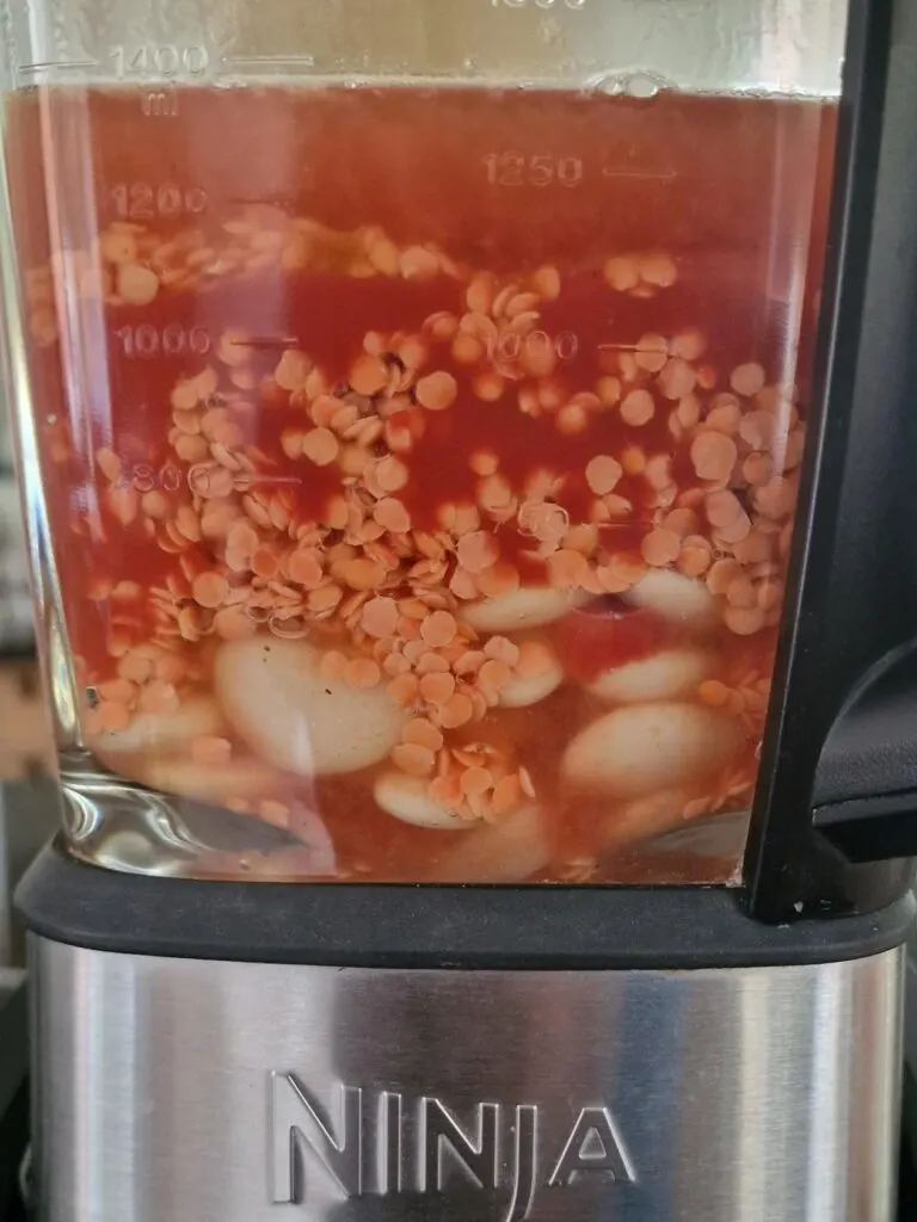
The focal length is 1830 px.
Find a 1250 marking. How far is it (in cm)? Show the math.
Location: (531, 170)
Edge pixels: (487, 168), (582, 172)
Apparent size = sqrt((582 - 487)**2 + (172 - 168)**2) = 95 px
Real size ~ 1.3 cm
Depth = focal length * real size / apparent size = 1830 * 1.3 / 95 = 25.0 cm
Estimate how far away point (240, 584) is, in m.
0.252
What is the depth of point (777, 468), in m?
0.253
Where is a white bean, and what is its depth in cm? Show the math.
Location: (302, 708)
Edge pixels: (214, 666), (391, 750)
Apparent size = sqrt((391 - 214)**2 + (750 - 666)**2) = 196 px
Real size ~ 2.7 cm
Depth = focal length * real size / apparent size = 1830 * 2.7 / 196 = 25.2 cm
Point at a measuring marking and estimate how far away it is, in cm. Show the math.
Location: (269, 61)
Edge pixels: (221, 61), (314, 61)
Apparent size = 314 - 221 = 93 px
Real size ~ 1.2 cm
Depth = focal length * real size / apparent size = 1830 * 1.2 / 93 = 23.6 cm
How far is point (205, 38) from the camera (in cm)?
24.6
